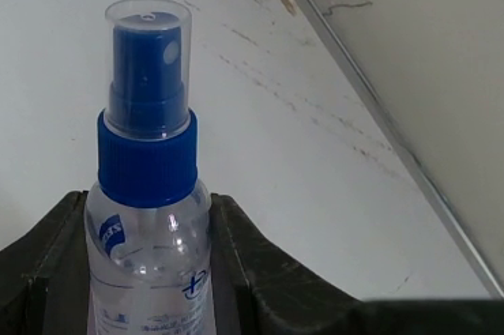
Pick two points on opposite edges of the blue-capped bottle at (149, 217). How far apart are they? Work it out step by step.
Physical size ≈ 2.9 cm
Edges: (86, 217), (207, 217)
Size in the image = 207 − 86 = 121 px
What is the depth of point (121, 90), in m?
0.11
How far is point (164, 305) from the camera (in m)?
0.13
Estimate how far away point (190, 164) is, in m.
0.12
